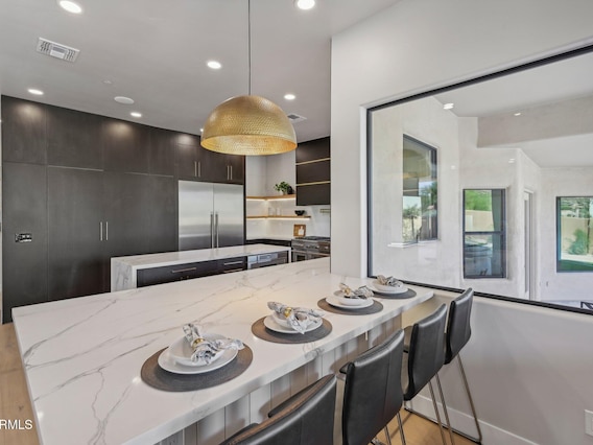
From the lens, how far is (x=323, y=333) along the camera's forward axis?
1.29 metres

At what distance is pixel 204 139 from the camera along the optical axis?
1785 mm

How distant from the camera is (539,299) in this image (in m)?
1.77

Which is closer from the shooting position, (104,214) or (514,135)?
(514,135)

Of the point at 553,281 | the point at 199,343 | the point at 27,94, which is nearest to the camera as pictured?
the point at 199,343

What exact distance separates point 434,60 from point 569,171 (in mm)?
1073

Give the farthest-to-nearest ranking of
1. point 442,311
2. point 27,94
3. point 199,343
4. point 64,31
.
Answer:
1. point 27,94
2. point 64,31
3. point 442,311
4. point 199,343

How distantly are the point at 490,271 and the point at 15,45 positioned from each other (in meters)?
4.30

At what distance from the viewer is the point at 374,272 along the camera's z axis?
243 cm

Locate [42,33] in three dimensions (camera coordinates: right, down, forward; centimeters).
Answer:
(-205, -152, 242)

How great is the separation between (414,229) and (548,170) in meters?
1.03

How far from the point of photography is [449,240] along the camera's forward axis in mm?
2605

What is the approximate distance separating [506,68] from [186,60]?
2599mm

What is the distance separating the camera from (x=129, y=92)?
363 centimetres

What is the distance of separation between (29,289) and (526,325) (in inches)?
208

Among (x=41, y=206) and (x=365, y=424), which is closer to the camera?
(x=365, y=424)

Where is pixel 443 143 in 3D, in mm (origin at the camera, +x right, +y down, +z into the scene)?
(1270, -684, 2660)

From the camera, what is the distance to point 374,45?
2258mm

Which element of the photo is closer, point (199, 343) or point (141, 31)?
point (199, 343)

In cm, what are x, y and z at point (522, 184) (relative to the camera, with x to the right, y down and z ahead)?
(162, -27, 222)

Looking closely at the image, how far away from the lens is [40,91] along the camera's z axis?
3569mm

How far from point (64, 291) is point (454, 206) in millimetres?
4951

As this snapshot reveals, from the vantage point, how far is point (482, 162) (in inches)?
95.0
